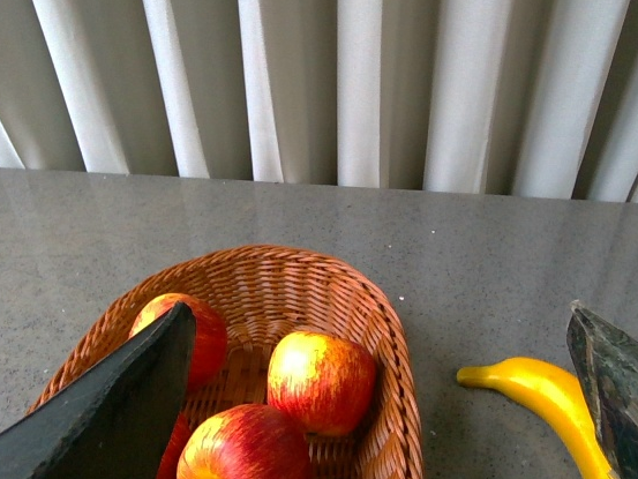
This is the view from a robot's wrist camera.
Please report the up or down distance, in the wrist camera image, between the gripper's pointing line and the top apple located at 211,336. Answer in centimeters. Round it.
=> Down 17 cm
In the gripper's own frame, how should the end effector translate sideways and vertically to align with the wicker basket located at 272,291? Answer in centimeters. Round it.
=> Left 7 cm, down 20 cm
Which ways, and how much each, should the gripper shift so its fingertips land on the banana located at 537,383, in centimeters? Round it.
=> Right 15 cm, down 21 cm, forward 17 cm
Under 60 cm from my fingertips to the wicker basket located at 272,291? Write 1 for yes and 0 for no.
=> 1
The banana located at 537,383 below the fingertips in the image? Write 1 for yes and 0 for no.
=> 1
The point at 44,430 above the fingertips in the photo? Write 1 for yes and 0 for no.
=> 0
